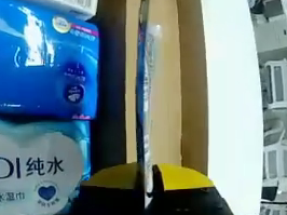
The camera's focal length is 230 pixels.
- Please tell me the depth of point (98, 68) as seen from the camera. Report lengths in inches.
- 8.6 inches
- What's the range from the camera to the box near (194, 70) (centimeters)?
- 32.7 centimeters
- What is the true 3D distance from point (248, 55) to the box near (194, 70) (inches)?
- 21.6 inches
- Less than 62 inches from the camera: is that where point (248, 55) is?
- yes
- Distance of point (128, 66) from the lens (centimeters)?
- 20.5 centimeters
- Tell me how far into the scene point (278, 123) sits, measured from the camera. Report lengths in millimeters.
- 2300 millimeters
